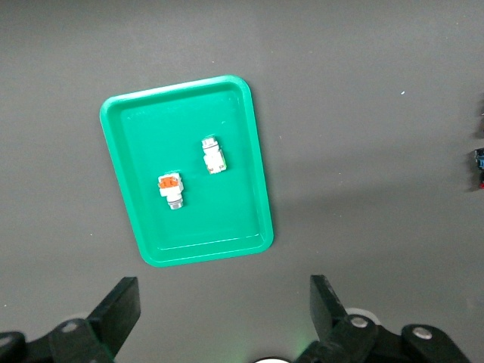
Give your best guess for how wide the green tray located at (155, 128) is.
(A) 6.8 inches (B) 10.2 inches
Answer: (B) 10.2 inches
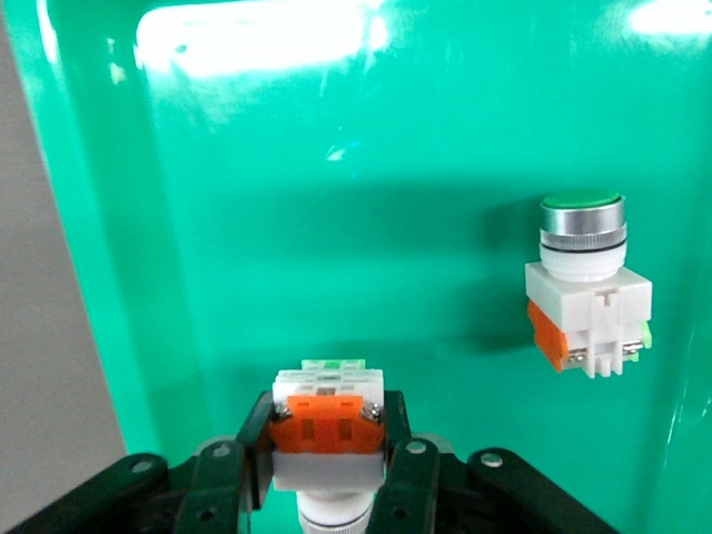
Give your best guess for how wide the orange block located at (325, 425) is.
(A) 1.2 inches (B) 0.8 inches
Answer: (B) 0.8 inches
